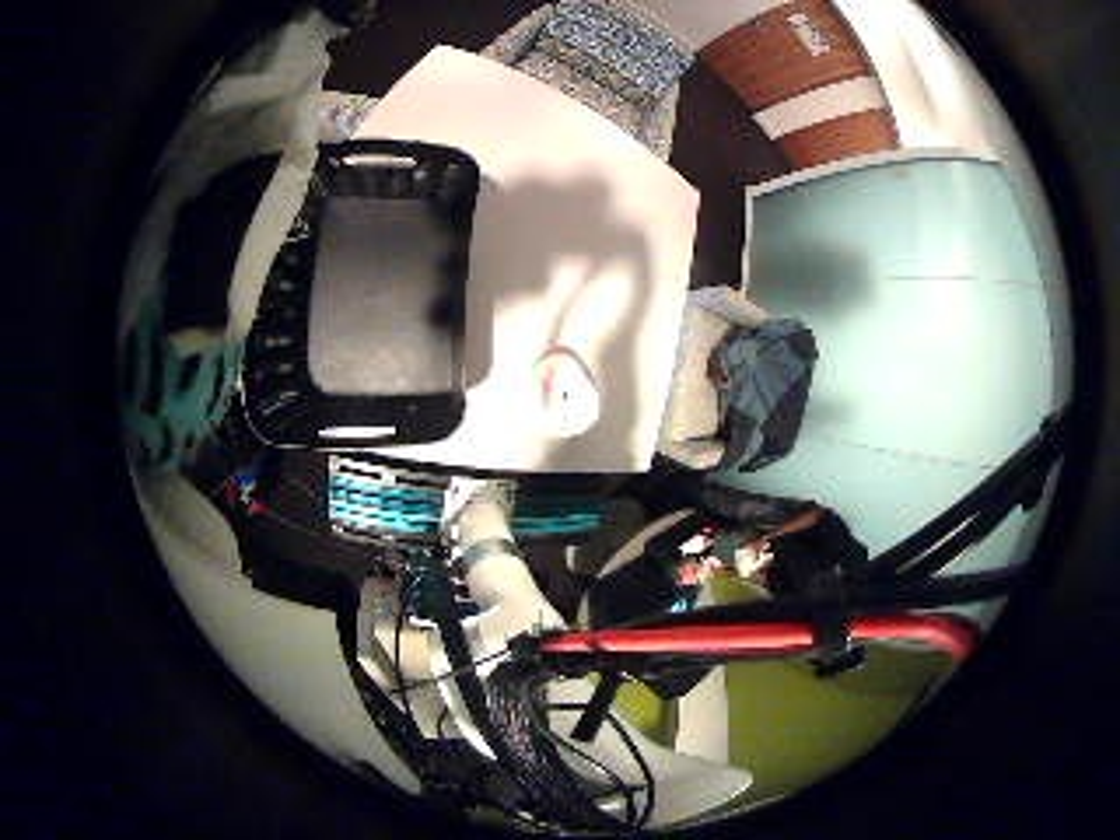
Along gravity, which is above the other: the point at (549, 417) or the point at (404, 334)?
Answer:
The point at (549, 417).
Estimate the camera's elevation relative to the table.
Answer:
44.4 cm.
